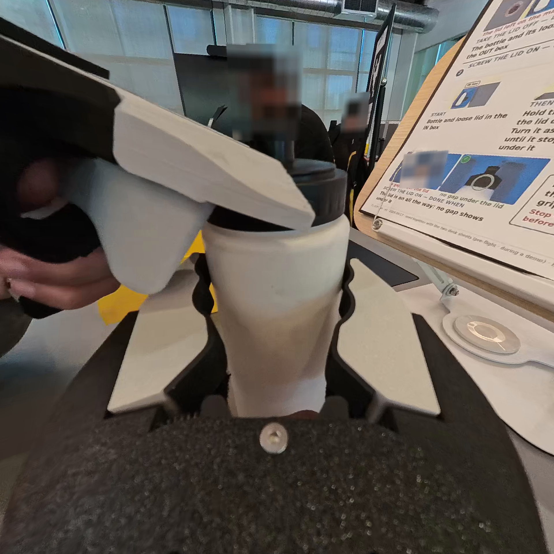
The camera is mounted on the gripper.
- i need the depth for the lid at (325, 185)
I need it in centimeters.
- 8.3 centimeters
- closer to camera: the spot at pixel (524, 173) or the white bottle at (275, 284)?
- The white bottle at (275, 284)
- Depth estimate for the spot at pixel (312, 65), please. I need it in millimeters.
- 4680 millimeters
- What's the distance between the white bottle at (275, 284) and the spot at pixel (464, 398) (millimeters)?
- 67 millimeters
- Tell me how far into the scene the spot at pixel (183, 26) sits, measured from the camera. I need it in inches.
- 149.6 inches
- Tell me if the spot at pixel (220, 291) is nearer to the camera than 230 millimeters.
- Yes
